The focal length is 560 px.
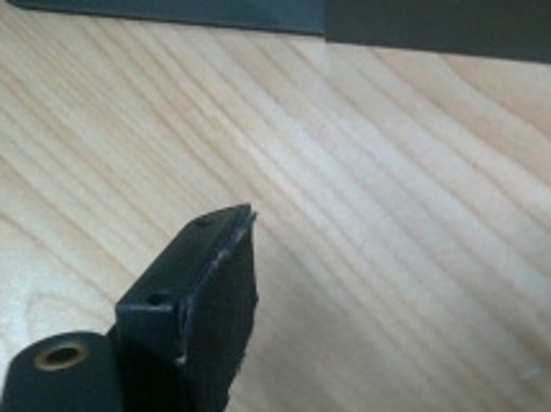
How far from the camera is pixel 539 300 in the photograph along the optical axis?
0.11m

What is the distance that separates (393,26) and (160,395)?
0.12 meters

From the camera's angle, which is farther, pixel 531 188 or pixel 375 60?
pixel 375 60

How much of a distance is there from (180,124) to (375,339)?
0.07m

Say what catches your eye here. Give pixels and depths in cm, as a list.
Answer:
- light wooden table (393, 157): 13.2 cm

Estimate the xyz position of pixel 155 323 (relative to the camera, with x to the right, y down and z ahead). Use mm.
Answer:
(-12, 12, 59)

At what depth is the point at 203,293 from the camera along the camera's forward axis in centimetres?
6.5

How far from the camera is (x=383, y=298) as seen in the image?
0.11m

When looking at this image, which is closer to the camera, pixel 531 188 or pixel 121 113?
pixel 531 188

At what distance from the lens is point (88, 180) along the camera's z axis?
0.455 feet

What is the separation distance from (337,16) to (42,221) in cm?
8.7

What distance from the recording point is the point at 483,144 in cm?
13.1

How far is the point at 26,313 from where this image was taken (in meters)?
0.12

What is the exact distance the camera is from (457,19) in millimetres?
137

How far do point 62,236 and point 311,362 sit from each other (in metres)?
0.06

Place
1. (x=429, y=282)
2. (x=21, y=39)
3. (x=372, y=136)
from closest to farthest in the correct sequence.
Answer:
(x=429, y=282), (x=372, y=136), (x=21, y=39)

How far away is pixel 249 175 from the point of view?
0.440 feet

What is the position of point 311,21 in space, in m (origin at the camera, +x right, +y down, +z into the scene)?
(0.010, -0.051, 0.155)
